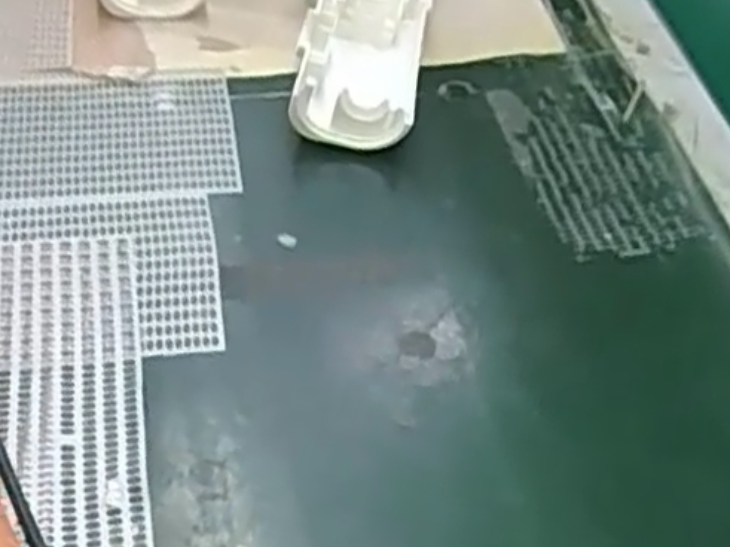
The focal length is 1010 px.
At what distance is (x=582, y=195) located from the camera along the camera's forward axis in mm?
542

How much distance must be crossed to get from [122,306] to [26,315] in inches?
1.68

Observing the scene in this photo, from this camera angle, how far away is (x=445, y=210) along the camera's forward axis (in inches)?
20.49

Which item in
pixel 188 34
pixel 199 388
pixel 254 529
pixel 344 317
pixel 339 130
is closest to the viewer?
pixel 254 529

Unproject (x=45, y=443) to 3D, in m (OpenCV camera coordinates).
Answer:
(-0.130, 0.069, 0.402)

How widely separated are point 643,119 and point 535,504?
0.830ft

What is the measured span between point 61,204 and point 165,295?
7.7 cm

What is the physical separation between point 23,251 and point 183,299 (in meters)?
0.079

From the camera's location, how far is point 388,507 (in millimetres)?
397

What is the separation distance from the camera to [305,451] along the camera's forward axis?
1.348 feet

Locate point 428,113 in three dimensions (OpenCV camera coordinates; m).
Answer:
(0.035, -0.089, 0.577)

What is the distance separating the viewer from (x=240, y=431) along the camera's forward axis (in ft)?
1.353

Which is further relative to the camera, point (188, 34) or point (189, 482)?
point (188, 34)

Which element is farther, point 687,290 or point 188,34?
point 188,34

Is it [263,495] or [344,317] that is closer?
[263,495]

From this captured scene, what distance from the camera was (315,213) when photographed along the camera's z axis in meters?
0.512

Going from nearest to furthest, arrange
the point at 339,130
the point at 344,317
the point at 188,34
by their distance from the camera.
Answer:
the point at 344,317 < the point at 339,130 < the point at 188,34

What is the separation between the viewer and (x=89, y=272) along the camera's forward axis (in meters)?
0.462

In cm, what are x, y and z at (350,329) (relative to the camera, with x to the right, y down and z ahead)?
(-0.7, 2.6, 46.5)

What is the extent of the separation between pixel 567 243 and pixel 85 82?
0.272 metres

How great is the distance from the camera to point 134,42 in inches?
23.48

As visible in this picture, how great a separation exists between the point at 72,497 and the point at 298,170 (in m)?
0.216

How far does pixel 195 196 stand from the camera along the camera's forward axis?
50.2 centimetres
